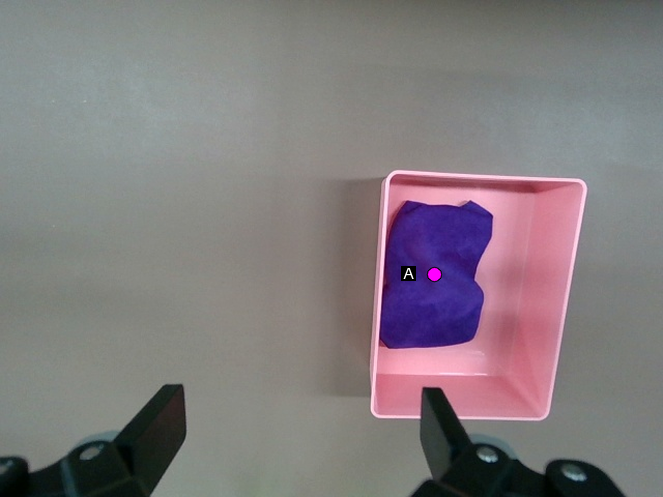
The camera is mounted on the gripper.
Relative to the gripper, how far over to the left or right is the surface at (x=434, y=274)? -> right: 156 millimetres
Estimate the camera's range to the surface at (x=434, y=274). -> 566 millimetres
